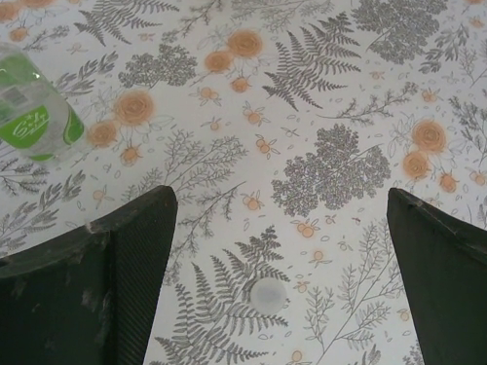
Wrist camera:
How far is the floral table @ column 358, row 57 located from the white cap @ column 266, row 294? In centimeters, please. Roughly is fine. ~29 centimeters
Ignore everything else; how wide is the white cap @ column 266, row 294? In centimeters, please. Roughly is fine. ~3 centimeters
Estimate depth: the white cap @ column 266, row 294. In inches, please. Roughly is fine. ~14 inches
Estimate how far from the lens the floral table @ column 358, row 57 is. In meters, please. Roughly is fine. ~0.46 meters
